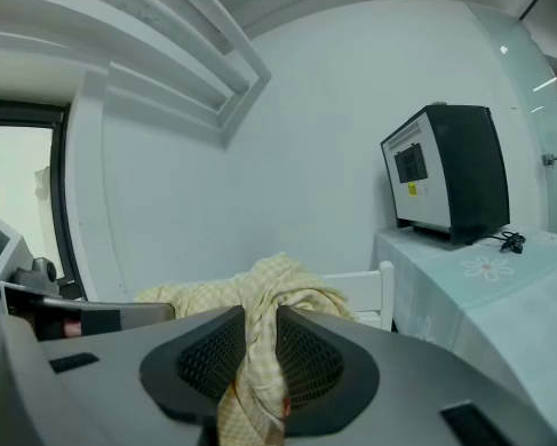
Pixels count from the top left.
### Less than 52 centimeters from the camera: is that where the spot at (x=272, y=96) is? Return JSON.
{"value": false}

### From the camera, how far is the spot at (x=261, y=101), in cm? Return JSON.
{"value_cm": 114.0}

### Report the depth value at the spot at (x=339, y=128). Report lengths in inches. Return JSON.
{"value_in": 39.4}

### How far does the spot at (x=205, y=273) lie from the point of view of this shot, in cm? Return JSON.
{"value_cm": 88.5}

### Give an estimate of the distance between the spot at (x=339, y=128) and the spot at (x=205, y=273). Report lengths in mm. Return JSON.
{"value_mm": 1190}

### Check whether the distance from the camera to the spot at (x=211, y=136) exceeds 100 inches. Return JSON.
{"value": false}

